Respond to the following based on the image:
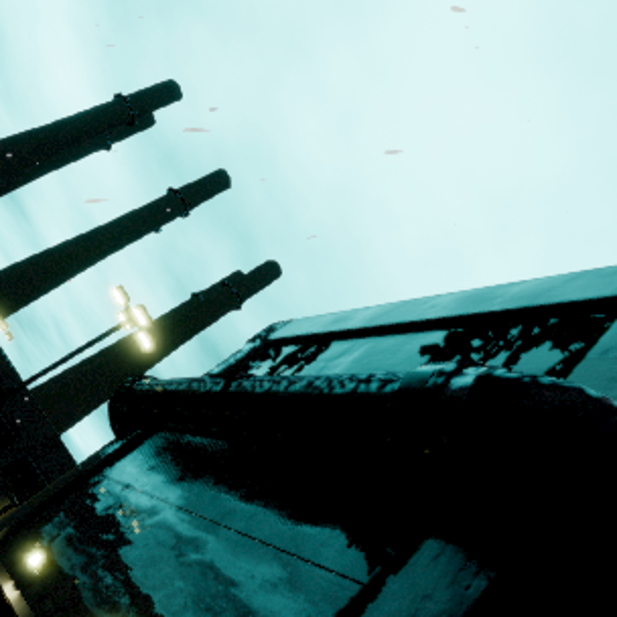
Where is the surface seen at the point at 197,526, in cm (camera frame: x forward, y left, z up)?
(928, 152, -304)

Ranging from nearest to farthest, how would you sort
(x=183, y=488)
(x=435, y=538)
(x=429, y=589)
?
(x=429, y=589), (x=435, y=538), (x=183, y=488)

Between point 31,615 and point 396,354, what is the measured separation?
6.81 meters

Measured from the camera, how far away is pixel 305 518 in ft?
26.0

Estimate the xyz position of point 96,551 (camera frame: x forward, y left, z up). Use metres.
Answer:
(10.38, 3.27, -3.76)

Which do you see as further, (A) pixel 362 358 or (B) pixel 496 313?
(A) pixel 362 358

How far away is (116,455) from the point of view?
1415 cm

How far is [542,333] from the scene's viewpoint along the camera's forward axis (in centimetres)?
901

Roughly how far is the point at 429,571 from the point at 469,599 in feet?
1.88

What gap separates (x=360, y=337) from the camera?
13429 millimetres

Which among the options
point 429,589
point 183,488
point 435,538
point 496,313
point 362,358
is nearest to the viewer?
point 429,589

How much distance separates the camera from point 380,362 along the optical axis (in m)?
11.5

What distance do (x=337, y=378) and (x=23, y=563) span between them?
7.35 metres

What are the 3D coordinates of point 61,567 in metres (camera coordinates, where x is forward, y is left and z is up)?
(10.50, 3.84, -4.05)

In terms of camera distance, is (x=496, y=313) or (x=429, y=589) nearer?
(x=429, y=589)

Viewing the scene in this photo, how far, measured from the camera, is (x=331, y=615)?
6091mm

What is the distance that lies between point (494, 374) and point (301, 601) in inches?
116

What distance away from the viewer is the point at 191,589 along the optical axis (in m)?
7.82

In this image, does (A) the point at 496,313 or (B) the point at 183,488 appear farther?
(B) the point at 183,488

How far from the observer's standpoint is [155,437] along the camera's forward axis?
14563 mm

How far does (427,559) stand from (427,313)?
6.51 m

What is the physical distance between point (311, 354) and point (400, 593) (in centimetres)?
873

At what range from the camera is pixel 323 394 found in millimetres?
7746
